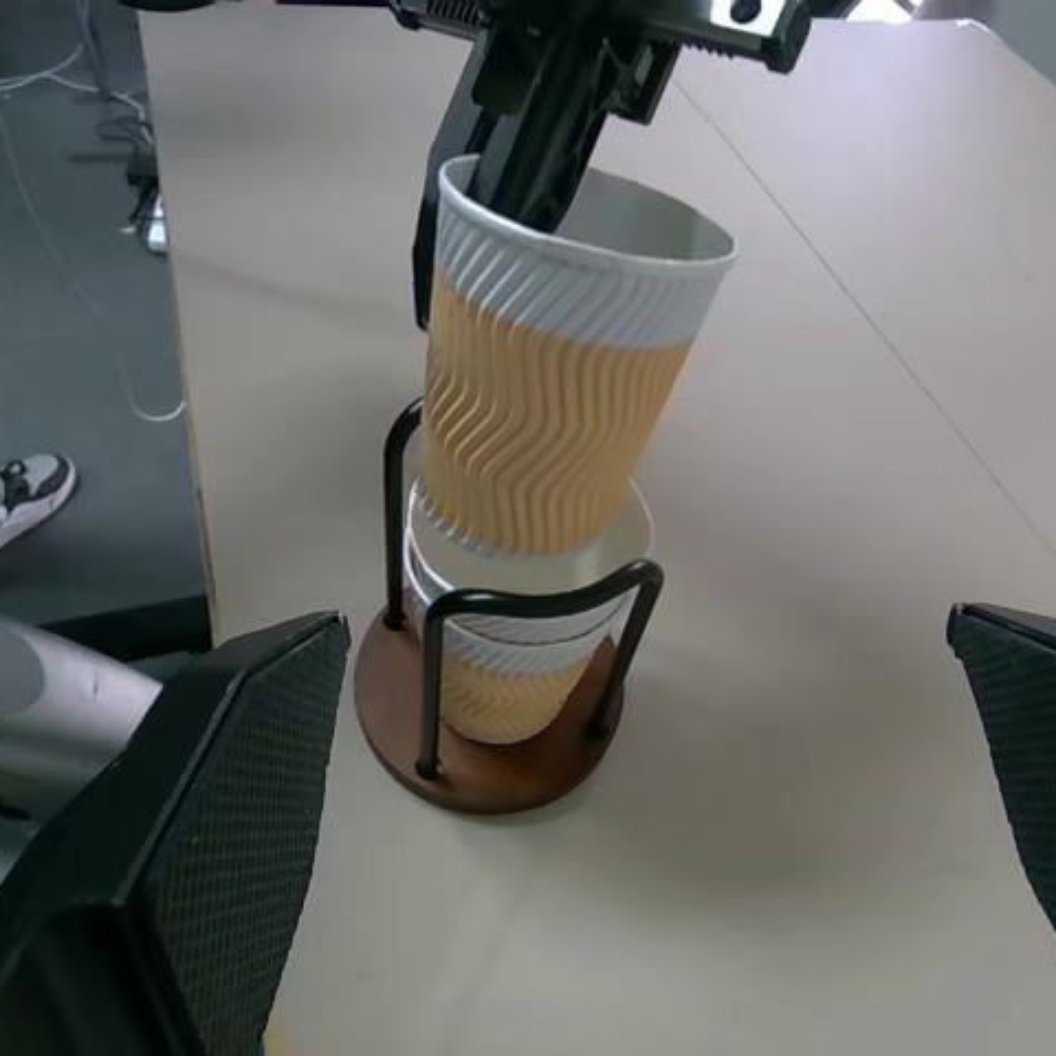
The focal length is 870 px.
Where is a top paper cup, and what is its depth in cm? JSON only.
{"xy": [564, 331], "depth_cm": 18.4}
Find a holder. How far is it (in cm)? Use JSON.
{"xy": [467, 775], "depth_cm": 31.4}
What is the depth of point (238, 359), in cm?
42.9
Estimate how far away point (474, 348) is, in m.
0.195
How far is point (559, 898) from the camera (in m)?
0.301
